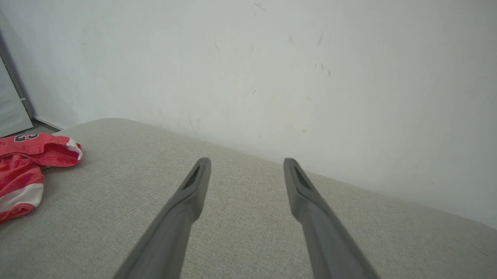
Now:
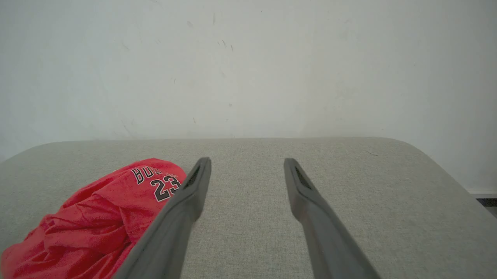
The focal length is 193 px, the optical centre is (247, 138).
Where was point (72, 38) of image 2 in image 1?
[168, 28]
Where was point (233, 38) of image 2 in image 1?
[334, 64]
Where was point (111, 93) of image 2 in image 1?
[188, 87]
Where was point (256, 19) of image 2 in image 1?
[370, 49]
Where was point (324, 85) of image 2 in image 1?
[428, 141]
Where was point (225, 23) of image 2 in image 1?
[330, 47]
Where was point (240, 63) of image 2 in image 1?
[333, 92]
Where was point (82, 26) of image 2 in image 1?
[181, 18]
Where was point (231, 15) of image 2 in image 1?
[342, 39]
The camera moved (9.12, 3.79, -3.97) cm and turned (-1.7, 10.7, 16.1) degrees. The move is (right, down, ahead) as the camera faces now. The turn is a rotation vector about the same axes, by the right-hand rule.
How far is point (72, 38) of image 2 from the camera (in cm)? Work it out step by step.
In image 1: (168, 28)
Lens distortion: too large to triangulate
Depth ≈ 52.7 cm
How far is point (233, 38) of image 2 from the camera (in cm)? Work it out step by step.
In image 1: (334, 64)
Lens distortion: small
Without the rotation = (334, 64) rotated by (1.7, -10.7, -16.1) degrees = (272, 46)
Shift in x = 272 - 233 = 39 px
Pixels from centre = 272 - 247 = 25 px
Depth = (focal length × move right - pixels from centre × move ahead) / shift = (193 × 9.12 - 25 × (-3.97)) / 39 = (1760.16 - (-99.25)) / 39 = 1859.41 / 39 = 47.7 cm
